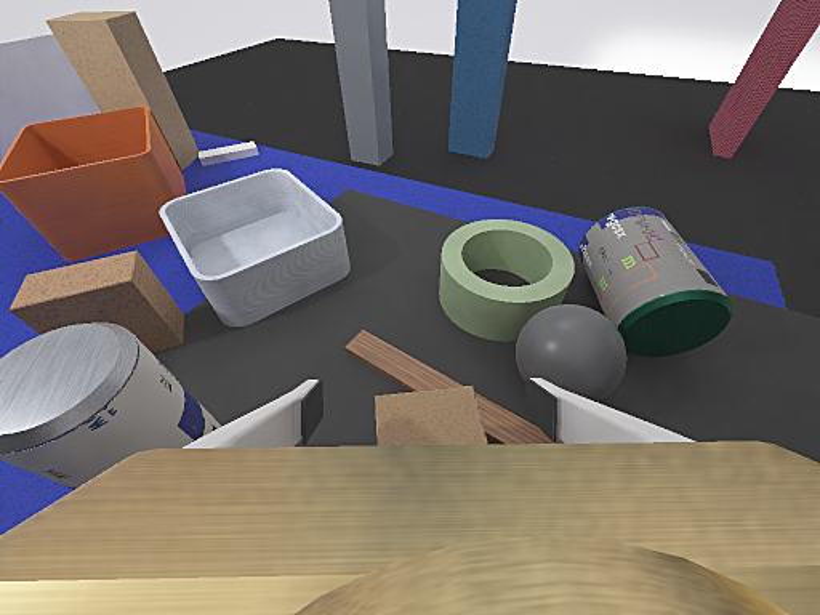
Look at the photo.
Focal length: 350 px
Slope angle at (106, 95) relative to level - 90°
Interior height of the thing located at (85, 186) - 8.8 centimeters
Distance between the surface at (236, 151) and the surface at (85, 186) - 23.5 centimeters
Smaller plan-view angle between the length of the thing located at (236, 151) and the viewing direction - 65°
